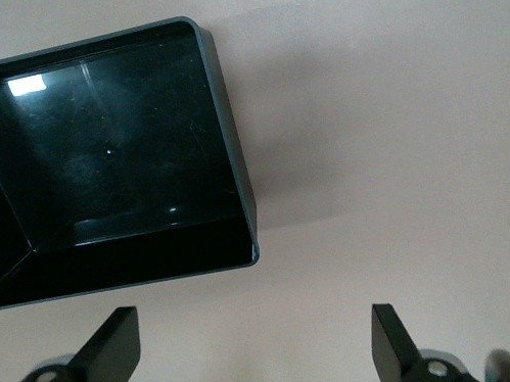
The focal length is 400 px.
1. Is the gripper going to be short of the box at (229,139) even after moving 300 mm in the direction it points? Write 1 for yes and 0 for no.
0
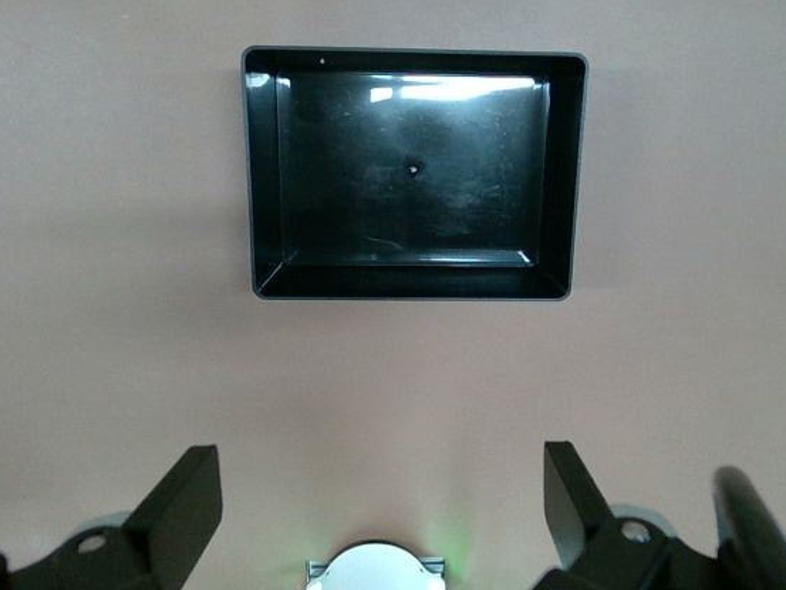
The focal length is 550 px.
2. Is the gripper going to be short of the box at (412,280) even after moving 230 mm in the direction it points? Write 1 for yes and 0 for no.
1
